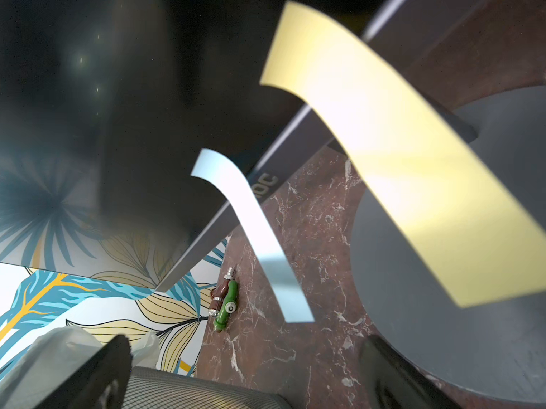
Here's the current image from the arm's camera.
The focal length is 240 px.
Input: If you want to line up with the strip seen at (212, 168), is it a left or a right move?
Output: Confirmed: left.
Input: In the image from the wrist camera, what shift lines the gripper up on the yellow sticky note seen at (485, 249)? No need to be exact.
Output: Move 5 cm to the right and 6 cm up to align with the yellow sticky note seen at (485, 249).
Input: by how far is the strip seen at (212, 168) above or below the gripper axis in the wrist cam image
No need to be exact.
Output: 6 cm up relative to the gripper axis.
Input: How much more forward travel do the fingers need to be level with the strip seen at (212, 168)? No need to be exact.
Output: 4 cm forward.
